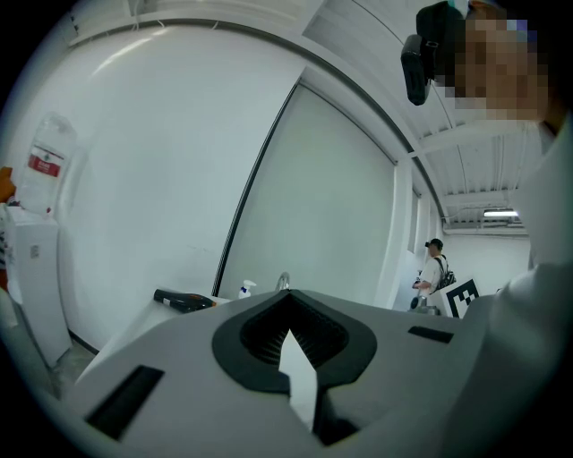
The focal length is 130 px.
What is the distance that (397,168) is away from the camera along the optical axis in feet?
4.869

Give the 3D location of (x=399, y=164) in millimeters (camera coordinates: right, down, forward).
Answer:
(1583, -903, 1479)

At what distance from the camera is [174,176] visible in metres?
0.468

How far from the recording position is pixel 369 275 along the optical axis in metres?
1.176

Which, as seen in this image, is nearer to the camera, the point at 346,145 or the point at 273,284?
the point at 273,284

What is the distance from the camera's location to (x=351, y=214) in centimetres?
107.9

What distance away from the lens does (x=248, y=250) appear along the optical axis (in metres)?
0.752

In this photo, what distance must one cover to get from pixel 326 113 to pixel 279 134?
0.645 metres

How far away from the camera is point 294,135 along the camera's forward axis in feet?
2.930

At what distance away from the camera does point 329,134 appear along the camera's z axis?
1.030 metres

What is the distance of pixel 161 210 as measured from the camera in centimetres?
45.0

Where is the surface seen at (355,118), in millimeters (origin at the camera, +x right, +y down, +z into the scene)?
(776, -1246, 1189)

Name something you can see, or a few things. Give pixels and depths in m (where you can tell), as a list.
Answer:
- person (436,267)
- hair dryer (183,301): 0.388 m

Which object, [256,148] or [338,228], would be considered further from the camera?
[338,228]

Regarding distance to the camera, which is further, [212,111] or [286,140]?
[286,140]

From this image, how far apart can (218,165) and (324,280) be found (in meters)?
0.987

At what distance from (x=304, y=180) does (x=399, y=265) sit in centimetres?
136.2

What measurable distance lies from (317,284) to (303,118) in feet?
4.322
